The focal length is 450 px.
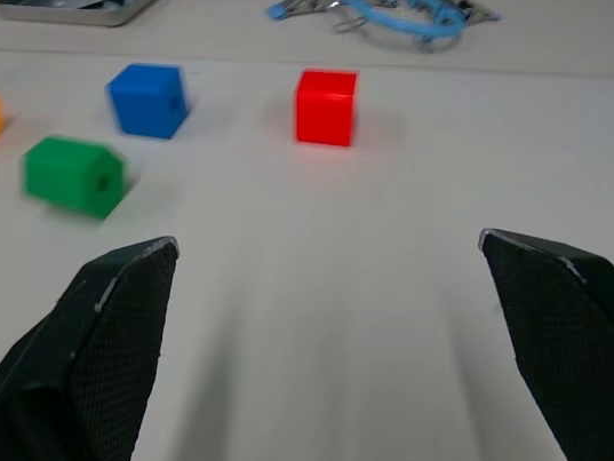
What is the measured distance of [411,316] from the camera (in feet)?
0.504

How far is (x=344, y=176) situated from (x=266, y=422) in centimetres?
11.9

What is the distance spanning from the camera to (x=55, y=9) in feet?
1.150

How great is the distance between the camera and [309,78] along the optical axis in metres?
0.222

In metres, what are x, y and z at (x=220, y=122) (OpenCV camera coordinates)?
(-0.048, -0.059, 0.243)

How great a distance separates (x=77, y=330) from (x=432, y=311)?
12.0 centimetres

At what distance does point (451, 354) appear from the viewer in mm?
143

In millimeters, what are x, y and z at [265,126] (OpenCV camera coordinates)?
(-23, -57, 242)

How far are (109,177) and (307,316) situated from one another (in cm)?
10.1

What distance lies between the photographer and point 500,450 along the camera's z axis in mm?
122

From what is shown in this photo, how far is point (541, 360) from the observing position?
83 millimetres

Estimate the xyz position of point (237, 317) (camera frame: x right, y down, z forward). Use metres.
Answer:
(-0.024, 0.029, 0.152)

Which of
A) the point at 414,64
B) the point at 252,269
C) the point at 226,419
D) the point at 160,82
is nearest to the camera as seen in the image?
the point at 226,419

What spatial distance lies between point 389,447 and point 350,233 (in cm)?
8.3

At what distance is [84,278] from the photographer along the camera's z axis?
7.2cm

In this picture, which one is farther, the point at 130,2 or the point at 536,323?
the point at 130,2

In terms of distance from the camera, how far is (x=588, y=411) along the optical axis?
0.071 metres

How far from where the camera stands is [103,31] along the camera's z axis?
0.347 metres

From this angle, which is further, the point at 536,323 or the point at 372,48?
the point at 372,48

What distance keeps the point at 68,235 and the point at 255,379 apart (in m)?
0.103

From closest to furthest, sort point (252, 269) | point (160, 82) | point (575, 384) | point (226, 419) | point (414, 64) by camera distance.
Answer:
1. point (575, 384)
2. point (226, 419)
3. point (252, 269)
4. point (160, 82)
5. point (414, 64)

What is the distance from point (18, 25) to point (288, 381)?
15.42 inches

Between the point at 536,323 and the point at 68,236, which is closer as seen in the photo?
the point at 536,323
